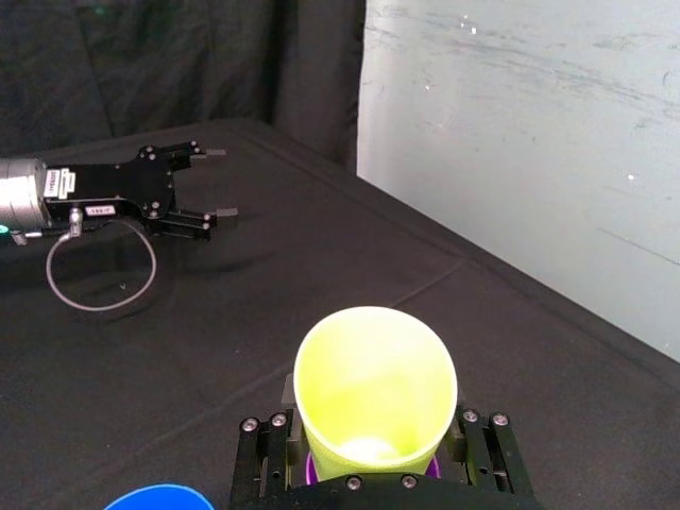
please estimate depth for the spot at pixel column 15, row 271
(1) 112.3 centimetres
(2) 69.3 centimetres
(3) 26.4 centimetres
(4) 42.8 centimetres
(4) 42.8 centimetres
